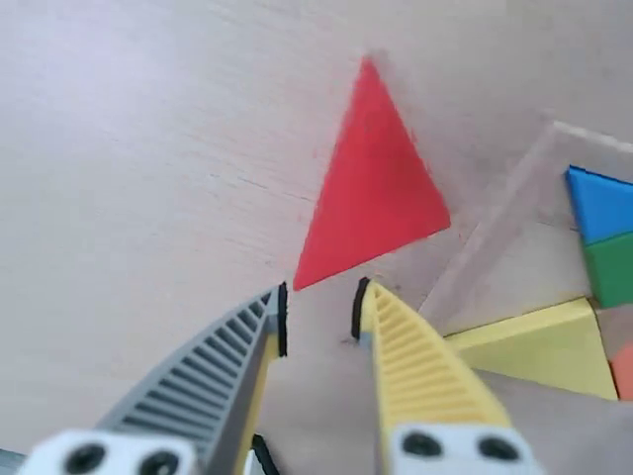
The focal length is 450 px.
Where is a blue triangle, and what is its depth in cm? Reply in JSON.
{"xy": [600, 198], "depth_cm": 14.3}
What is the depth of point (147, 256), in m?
0.184
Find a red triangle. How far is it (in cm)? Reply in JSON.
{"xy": [381, 203], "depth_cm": 16.3}
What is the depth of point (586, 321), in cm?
17.5
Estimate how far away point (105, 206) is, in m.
0.171
